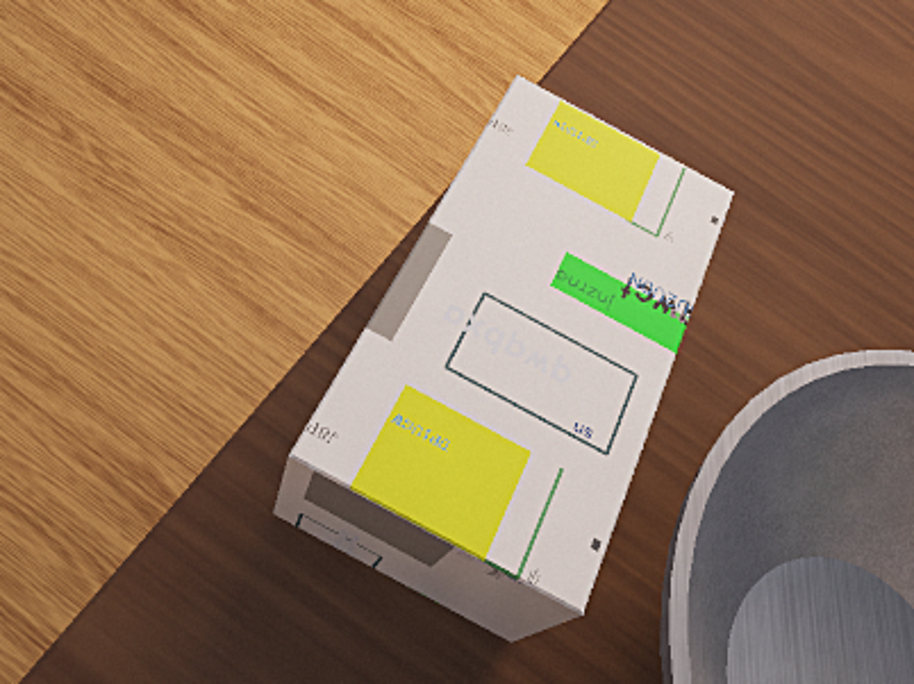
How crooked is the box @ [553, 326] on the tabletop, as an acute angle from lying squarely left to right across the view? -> 65°.
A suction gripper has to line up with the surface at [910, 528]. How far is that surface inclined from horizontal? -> 46°.
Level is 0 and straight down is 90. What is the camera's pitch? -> 63°.
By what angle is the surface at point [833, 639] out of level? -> 0°.
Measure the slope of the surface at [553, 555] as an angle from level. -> 0°.
